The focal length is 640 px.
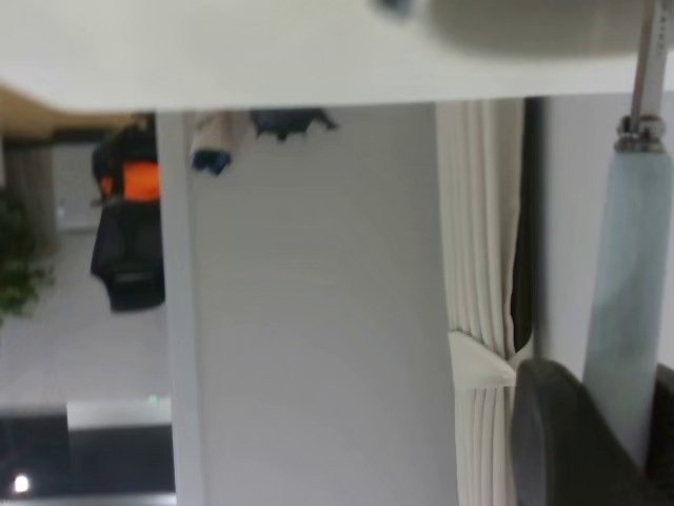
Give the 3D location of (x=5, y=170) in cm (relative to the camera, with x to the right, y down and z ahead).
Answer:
(-200.2, -53.8, 385.9)

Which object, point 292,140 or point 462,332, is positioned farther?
point 292,140

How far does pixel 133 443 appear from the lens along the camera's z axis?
12.798 feet

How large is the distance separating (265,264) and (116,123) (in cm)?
272.5

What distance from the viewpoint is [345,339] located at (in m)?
1.437

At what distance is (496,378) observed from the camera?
1161 mm

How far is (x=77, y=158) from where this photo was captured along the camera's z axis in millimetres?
3813

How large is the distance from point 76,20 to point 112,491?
4062mm

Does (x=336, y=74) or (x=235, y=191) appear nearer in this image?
(x=336, y=74)

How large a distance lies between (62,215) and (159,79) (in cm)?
365.2

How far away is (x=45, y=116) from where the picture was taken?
3530 millimetres

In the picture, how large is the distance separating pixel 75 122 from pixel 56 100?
11.691ft

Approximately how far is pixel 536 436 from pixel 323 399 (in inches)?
54.10

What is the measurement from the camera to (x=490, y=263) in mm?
1140

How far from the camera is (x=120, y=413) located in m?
3.892

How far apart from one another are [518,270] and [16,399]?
3.723 metres

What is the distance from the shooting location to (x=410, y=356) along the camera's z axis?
1.424 m

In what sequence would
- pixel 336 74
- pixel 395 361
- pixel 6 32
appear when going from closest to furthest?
1. pixel 6 32
2. pixel 336 74
3. pixel 395 361

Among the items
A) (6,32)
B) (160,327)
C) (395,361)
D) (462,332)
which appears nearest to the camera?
(6,32)

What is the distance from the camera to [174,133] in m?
1.458

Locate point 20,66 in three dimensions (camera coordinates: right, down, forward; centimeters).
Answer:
(-23.2, -13.9, 46.7)

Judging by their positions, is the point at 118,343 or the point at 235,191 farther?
the point at 118,343

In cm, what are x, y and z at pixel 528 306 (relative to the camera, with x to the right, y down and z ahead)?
(32.4, 8.0, 113.9)
